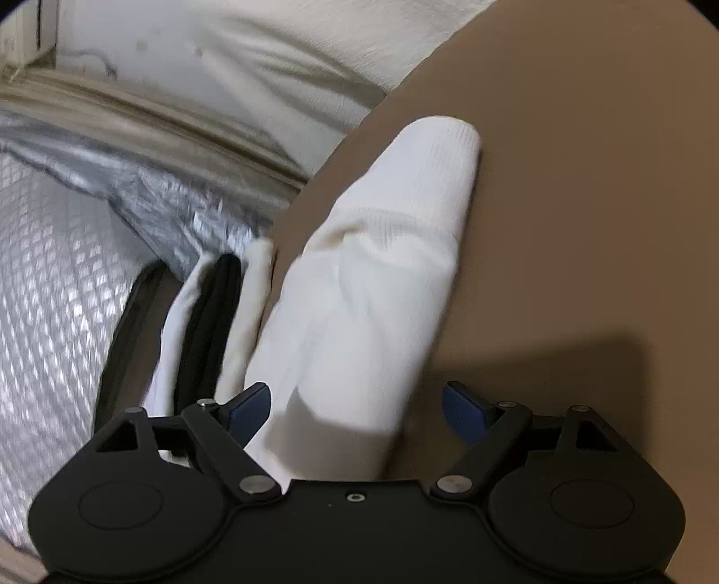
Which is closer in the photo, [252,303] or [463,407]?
[463,407]

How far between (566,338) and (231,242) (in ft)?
4.019

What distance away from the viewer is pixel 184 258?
1.120m

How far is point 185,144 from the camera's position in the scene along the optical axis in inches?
41.92

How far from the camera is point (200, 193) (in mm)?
1115

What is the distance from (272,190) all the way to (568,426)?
4.219 feet

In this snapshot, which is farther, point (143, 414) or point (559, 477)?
point (143, 414)

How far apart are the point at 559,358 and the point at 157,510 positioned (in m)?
0.144

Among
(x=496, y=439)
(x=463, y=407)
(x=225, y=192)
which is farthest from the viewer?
(x=225, y=192)

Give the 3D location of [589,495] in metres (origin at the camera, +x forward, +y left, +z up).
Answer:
(0.045, -0.046, -0.035)

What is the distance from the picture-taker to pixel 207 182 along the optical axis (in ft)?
3.636

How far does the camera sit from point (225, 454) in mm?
68

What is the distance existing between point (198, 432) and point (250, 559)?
4.8 centimetres

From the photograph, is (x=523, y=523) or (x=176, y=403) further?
(x=176, y=403)

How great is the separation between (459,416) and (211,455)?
0.086 metres

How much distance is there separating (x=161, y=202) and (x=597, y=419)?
135.5cm

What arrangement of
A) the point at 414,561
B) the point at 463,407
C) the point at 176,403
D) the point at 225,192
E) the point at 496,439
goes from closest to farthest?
1. the point at 414,561
2. the point at 496,439
3. the point at 463,407
4. the point at 176,403
5. the point at 225,192

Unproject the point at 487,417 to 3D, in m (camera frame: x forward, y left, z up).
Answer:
(0.095, -0.042, -0.032)

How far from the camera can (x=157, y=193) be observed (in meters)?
1.056

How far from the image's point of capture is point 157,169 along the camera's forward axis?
1046mm

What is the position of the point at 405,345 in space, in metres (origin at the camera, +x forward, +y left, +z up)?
(0.177, -0.028, -0.016)

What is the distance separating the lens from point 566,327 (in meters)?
0.121

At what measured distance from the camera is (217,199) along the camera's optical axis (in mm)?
1142
